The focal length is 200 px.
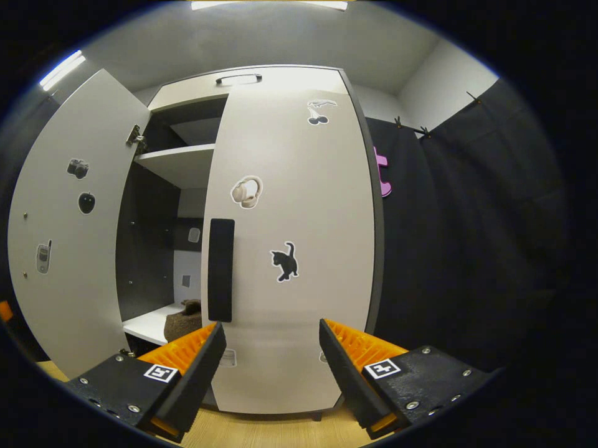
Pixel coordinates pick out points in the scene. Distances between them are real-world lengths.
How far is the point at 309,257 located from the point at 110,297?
0.41 m

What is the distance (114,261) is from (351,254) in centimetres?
45.3

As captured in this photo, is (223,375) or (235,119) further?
(235,119)

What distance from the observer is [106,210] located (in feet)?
0.80

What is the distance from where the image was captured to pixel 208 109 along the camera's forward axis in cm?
38.2

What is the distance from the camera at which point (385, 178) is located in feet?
2.68

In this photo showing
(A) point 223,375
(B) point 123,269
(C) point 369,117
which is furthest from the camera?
(C) point 369,117

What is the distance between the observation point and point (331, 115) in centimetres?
31.9

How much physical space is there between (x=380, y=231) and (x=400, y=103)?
79.70 inches

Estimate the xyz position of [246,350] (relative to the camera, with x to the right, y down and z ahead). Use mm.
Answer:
(-70, 213, 233)

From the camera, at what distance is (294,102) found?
321 mm

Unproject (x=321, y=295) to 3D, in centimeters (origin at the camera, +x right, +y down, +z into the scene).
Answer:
(3.4, 11.3, 26.0)

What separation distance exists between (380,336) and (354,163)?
2.532ft

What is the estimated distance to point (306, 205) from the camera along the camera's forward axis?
28.0 cm

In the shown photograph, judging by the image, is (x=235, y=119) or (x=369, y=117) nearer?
(x=235, y=119)

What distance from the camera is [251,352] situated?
233 mm

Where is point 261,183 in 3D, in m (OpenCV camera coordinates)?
(-0.053, -0.068, 0.281)

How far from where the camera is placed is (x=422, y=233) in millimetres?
755

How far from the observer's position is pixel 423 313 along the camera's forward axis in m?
0.67

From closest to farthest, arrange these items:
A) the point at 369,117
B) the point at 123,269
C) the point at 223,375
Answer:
1. the point at 223,375
2. the point at 123,269
3. the point at 369,117

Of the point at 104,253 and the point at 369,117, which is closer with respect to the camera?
the point at 104,253

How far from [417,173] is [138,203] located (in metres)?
1.10

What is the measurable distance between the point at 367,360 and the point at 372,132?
1062 millimetres
